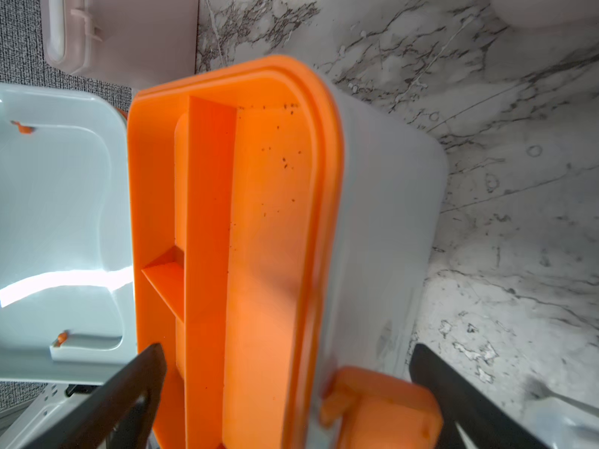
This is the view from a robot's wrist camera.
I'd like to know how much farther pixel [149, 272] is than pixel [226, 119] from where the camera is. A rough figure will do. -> Approx. 2 inches.
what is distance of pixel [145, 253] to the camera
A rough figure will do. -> Approx. 7 inches.
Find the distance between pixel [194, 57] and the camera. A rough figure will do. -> Approx. 14 inches.
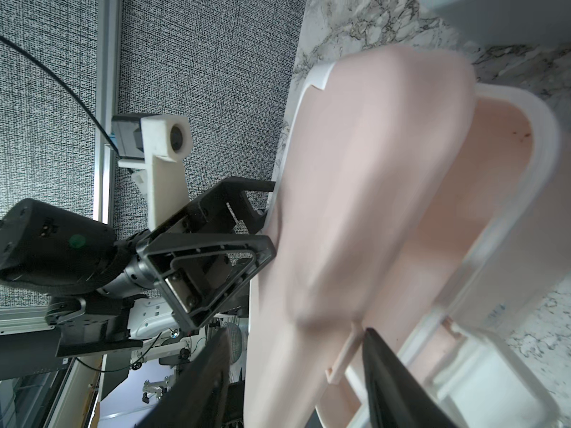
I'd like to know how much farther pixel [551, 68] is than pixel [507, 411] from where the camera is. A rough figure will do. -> Approx. 3 inches.
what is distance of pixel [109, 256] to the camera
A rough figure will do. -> Approx. 8 inches.
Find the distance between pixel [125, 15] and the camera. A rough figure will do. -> Approx. 20 inches.
